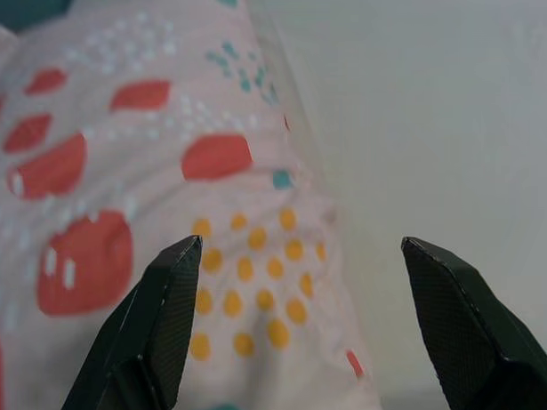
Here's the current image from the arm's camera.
**Between the spot at [183, 263] and the spot at [510, 25], which is further from where the shot was taken?**
Of the pair the spot at [510, 25] and the spot at [183, 263], the one farther out is the spot at [510, 25].

**Determine whether the spot at [164, 157] is positioned at a distance of less than 5 inches from the camera.**
No.

**Say how far the spot at [20, 314] is from the spot at [164, 157].**
From the spot at [20, 314] to the spot at [164, 157] it is 5.2 inches.

**Need the camera-distance difference: the spot at [137, 115] minus the spot at [26, 329].**
Compared with the spot at [26, 329], the spot at [137, 115] is farther from the lens by 3.1 inches.

**What distance is the spot at [20, 314] from the camera at?**
The camera is separated from the spot at [20, 314] by 8.6 inches.

